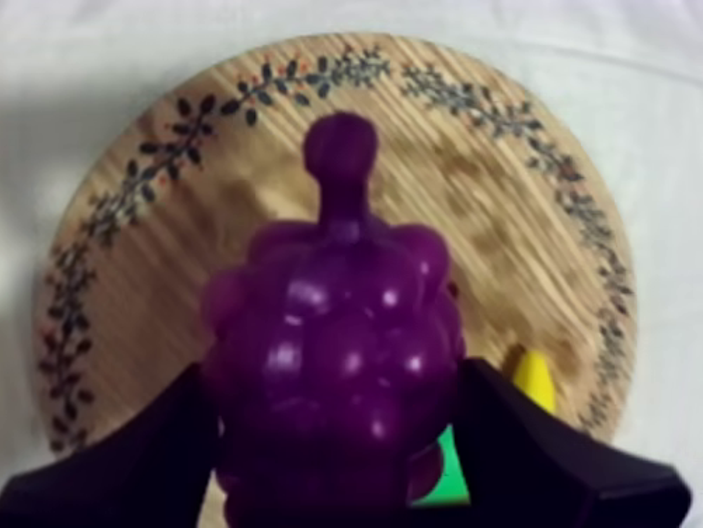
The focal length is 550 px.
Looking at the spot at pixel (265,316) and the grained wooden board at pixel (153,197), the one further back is the grained wooden board at pixel (153,197).
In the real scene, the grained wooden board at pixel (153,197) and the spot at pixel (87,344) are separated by 7.2 centimeters, point to point.
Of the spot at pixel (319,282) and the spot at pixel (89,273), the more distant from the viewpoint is the spot at pixel (89,273).
